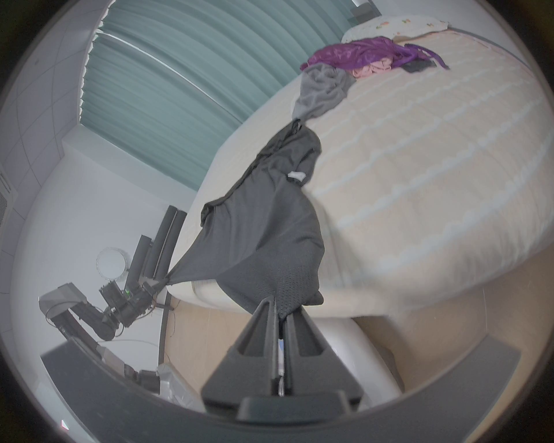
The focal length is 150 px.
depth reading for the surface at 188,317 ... 54.4 inches
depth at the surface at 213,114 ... 55.6 inches
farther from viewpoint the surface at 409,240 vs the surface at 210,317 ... the surface at 210,317
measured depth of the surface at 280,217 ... 9.8 inches
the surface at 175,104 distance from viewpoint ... 48.7 inches
